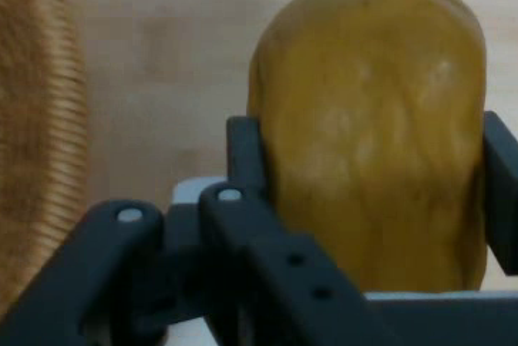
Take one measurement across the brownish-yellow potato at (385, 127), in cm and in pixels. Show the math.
Real size ≈ 4.4 cm
Endpoints: (261, 127), (483, 127)
Apparent size = 483 − 261 = 222 px
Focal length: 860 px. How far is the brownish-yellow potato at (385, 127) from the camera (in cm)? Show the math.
Depth = focal length × real size ÷ apparent size = 860 × 4.4 ÷ 222 = 17.0 cm
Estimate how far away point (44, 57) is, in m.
0.245
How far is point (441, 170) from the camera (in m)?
0.167
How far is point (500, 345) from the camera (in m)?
0.108
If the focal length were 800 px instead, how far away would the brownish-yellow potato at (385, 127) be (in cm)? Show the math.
Depth = focal length × real size ÷ apparent size = 800 × 4.4 ÷ 222 = 15.9 cm
